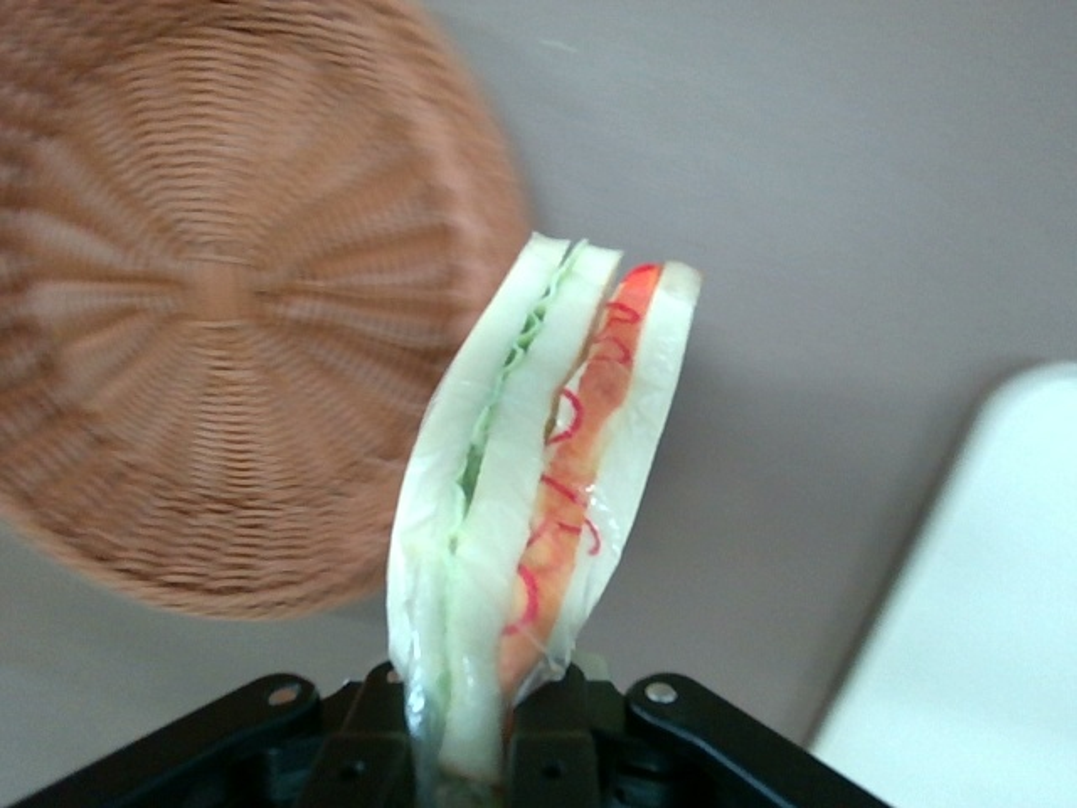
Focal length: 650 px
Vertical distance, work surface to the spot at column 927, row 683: 0 mm
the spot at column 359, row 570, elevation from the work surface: 53 mm
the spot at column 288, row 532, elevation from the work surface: 22 mm
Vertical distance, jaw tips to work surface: 158 mm
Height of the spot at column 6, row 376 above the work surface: 23 mm
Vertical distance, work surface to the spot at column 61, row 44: 23 mm
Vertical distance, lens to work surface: 302 mm
